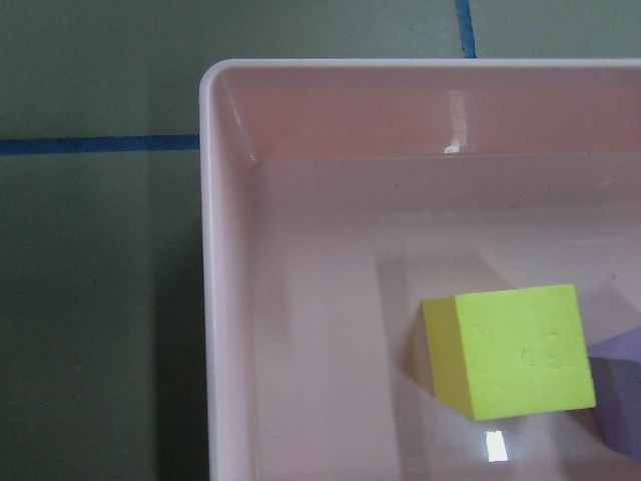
The yellow-green block at pixel x=510, y=352 sits 23.3 centimeters from the camera.
A straight line from the spot at x=79, y=257 to the yellow-green block at pixel x=510, y=352 would be 25.3 centimeters long.
The spot at x=293, y=148 and the spot at x=3, y=366 are 21.5 centimeters apart.
Relative to the camera, the spot at x=177, y=18 is deeper than the spot at x=3, y=366 by 4.3 centimeters.
The spot at x=293, y=148 sits 28.6 centimeters from the camera.
